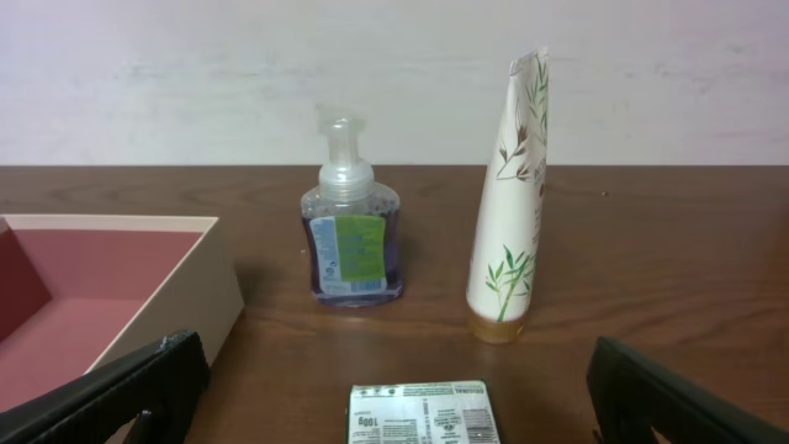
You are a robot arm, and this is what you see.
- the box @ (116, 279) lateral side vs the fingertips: Left.
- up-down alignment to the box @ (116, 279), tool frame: 12.4 cm down.
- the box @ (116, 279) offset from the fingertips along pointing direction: 22.7 cm.
